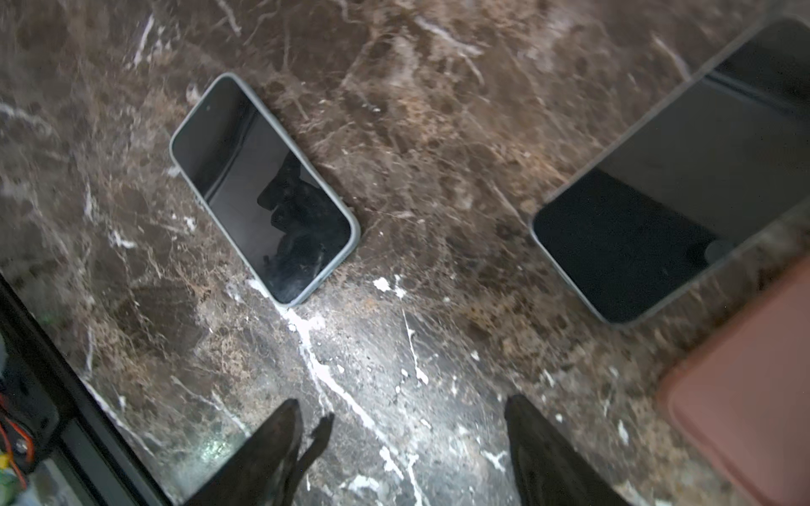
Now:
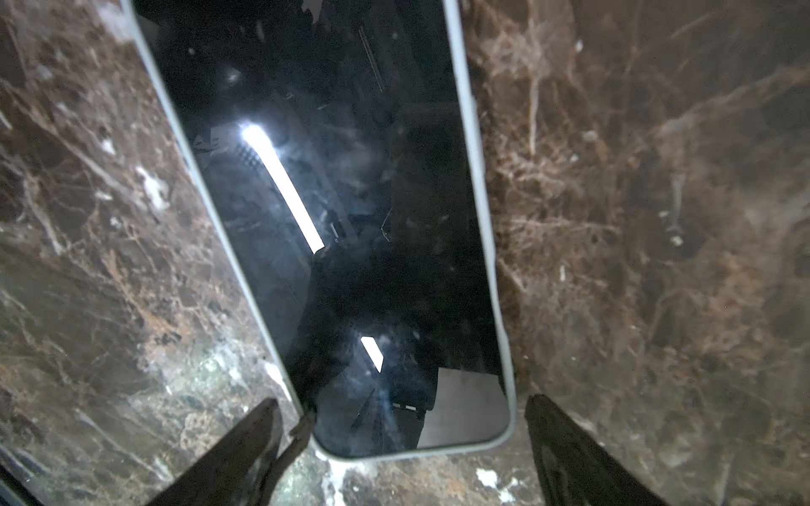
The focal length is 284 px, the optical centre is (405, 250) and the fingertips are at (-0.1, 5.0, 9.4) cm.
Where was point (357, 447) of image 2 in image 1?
[294, 290]
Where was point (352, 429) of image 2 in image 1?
[289, 280]
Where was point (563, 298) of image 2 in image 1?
[352, 160]
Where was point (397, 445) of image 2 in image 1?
[311, 275]
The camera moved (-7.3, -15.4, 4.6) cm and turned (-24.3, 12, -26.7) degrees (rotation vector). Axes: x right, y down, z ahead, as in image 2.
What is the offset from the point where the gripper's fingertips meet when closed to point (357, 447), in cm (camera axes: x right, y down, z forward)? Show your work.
In image 1: (294, 290)
Lens distortion: small
Without the rotation = (294, 290) rotated by (24.3, -12, 26.7) degrees = (231, 86)
Shift in y = 86 - 447 = -361 px
Pixels from centre = 86 - 250 = -164 px
Depth = (focal length * move down - pixels from centre * move ahead) / shift = (284 * (-15.4) - (-164) * 4.6) / (-361) = (-4373.6 - (-754.4)) / (-361) = -3619.2 / (-361) = 10.0 cm
Right of the camera ~ -1.7 cm
Down from the camera ~ 6.5 cm
From the fingertips = (right, down, depth) - fingertips = (-1.7, 6.5, 10.0) - (-0.1, 5.0, 9.4) = (-1.6, 1.5, 0.6) cm
Between the fingers? maybe
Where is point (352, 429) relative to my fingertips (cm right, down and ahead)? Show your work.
In image 1: (289, 280)
Lens distortion: small
Without the rotation = (289, 280) rotated by (24.3, -12, 26.7) degrees = (228, 70)
Shift in y = 70 - 429 = -359 px
Pixels from centre = 70 - 250 = -180 px
Depth = (focal length * move down - pixels from centre * move ahead) / shift = (284 * (-15.4) - (-180) * 4.6) / (-359) = (-4373.6 - (-828)) / (-359) = -3545.6 / (-359) = 9.9 cm
Right of the camera ~ -1.8 cm
Down from the camera ~ 5.8 cm
From the fingertips = (right, down, depth) - fingertips = (-1.8, 5.8, 9.9) - (-0.1, 5.0, 9.4) = (-1.7, 0.8, 0.5) cm
Between the fingers? yes
